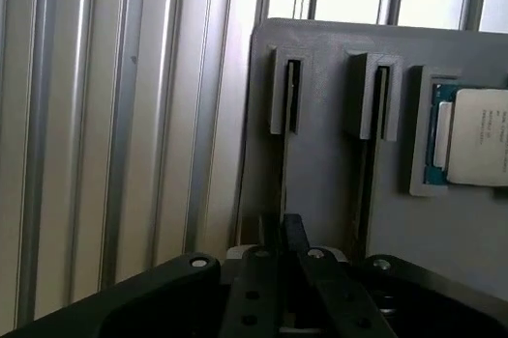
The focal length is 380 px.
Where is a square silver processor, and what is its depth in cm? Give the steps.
Location: (492, 153)
Edge pixels: (491, 185), (498, 90)
Span in the image = sqrt((498 - 491)^2 + (185 - 90)^2) = 95 px
Physical span: about 4.2 cm
Depth = focal length * physical span / span in the image = 380 * 4.2 / 95 = 16.8 cm
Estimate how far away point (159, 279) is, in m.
0.093
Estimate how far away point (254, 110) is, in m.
0.180
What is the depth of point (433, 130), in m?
0.166
